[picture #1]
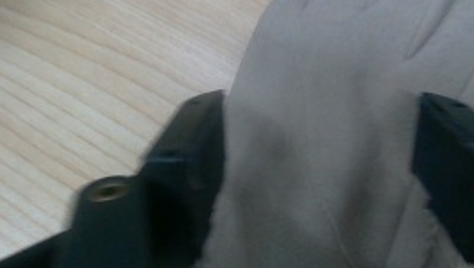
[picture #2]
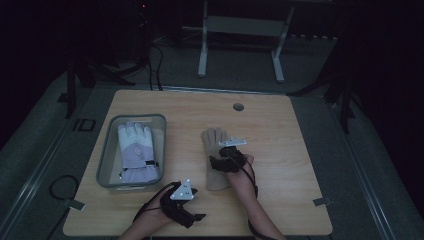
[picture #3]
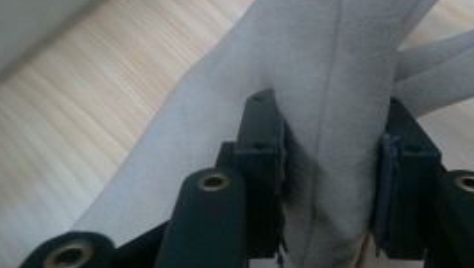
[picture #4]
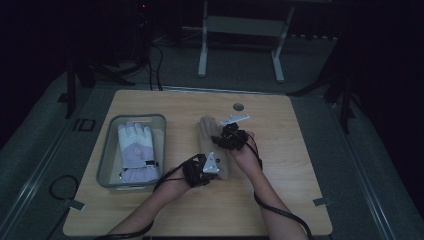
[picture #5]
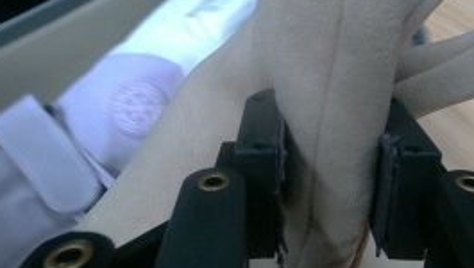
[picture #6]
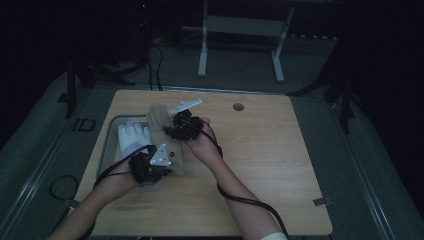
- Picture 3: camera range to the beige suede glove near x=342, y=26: 8.0 centimetres.
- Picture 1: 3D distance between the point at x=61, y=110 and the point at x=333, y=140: 11.1 centimetres.
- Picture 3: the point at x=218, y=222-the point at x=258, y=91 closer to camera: The point at x=218, y=222.
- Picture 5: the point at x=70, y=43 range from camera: 27.6 centimetres.
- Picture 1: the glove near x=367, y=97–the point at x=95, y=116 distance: 10.5 centimetres.
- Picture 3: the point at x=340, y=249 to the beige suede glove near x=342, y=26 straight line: 5.3 centimetres.
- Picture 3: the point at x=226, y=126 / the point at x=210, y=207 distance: 6.8 centimetres.
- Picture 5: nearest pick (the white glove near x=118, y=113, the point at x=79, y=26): The white glove near x=118, y=113.
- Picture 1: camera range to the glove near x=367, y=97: 10.7 centimetres.
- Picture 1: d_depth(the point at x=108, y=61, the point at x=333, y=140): 6.2 centimetres.
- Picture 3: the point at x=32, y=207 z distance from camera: 19.4 centimetres.
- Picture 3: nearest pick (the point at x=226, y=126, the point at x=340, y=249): The point at x=340, y=249.
